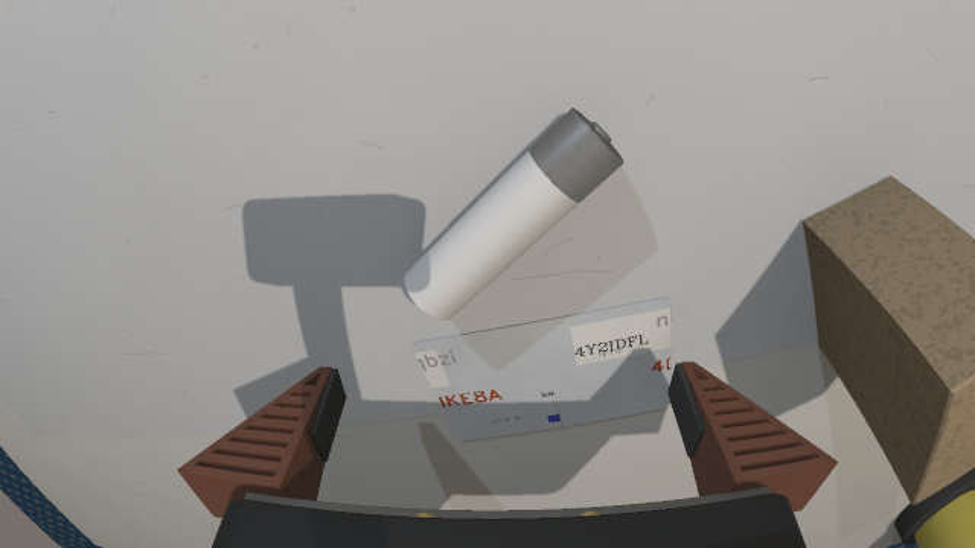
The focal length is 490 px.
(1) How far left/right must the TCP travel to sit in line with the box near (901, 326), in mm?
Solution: About 93mm right.
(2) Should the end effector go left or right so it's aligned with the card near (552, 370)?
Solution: Right, that's it.
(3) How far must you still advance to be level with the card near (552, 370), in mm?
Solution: 21mm from the fingertips.
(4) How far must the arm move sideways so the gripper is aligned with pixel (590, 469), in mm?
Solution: 39mm right.
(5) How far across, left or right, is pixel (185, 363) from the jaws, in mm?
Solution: 131mm left to line up with pixel (185, 363).
